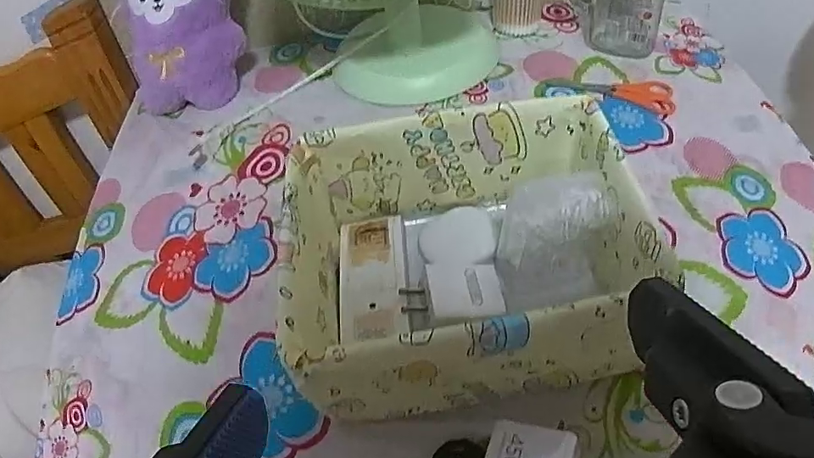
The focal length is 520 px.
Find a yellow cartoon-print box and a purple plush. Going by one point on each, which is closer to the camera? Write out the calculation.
Yellow cartoon-print box: pixel (428, 162), depth ≈ 33.4 cm
Purple plush: pixel (187, 39), depth ≈ 43.2 cm
Compare the depths: 33.4 < 43.2
Answer: yellow cartoon-print box
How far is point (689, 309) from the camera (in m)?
0.09
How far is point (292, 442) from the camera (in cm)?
28.8
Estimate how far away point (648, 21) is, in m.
0.48
